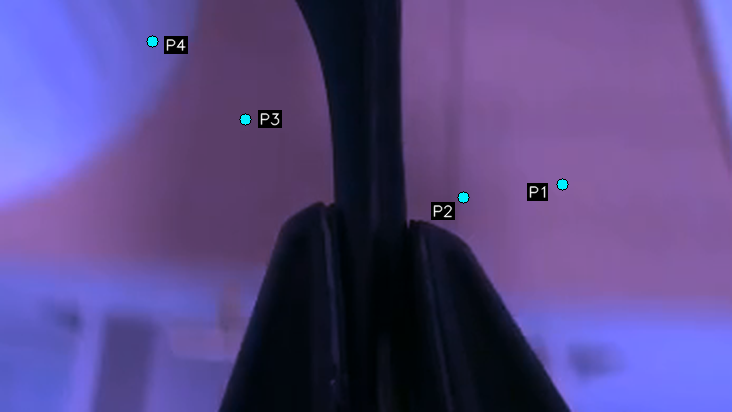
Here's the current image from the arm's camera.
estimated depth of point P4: 10 inches
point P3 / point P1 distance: 5 inches
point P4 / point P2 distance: 5 inches
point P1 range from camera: 10 inches
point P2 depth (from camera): 10 inches
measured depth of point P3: 10 inches
